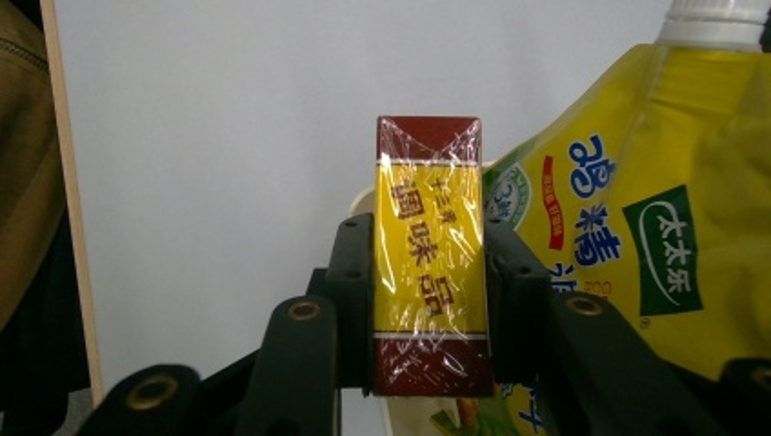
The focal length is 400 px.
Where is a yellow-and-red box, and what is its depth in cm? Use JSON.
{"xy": [430, 260], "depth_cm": 8.9}
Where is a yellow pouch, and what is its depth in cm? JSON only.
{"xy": [655, 226], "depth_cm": 11.3}
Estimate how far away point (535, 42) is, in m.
0.316
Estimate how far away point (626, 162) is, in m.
0.123
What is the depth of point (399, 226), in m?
0.092
